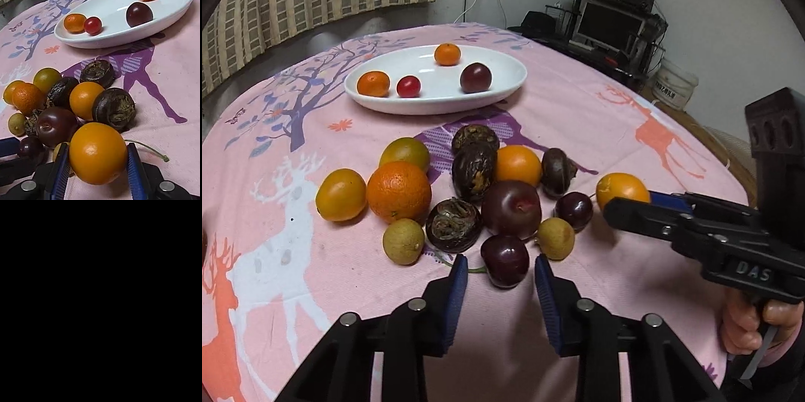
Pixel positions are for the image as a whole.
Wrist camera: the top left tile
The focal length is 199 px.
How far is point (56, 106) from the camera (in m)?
0.182
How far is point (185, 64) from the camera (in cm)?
19.9
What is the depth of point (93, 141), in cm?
10.7
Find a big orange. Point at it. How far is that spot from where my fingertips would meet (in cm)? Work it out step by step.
Where the fingertips would meet: at (100, 153), depth ≈ 12.9 cm
Big orange: at (98, 158), depth ≈ 10.3 cm
Ahead = object depth − fingertip depth = 10.3 − 12.9 = -2.6 cm
Right of the fingertips ≈ -0.1 cm
Down from the fingertips ≈ -0.5 cm
Distance = √(ahead² + right² + down²) = √((-2.6)² + (-0.1)² + (-0.5)²) = 2.6 cm
